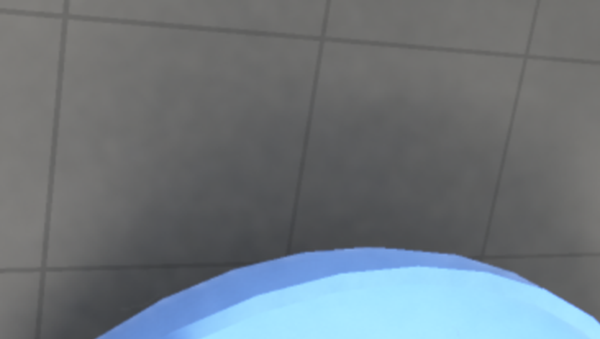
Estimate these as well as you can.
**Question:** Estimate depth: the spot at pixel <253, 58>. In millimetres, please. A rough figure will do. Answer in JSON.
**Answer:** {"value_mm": 155}

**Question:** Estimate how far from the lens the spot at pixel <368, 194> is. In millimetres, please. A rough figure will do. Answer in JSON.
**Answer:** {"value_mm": 175}

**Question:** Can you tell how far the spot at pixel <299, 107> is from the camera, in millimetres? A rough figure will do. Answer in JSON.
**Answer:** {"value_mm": 162}

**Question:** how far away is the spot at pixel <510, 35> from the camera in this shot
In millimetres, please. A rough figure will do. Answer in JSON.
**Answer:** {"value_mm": 172}

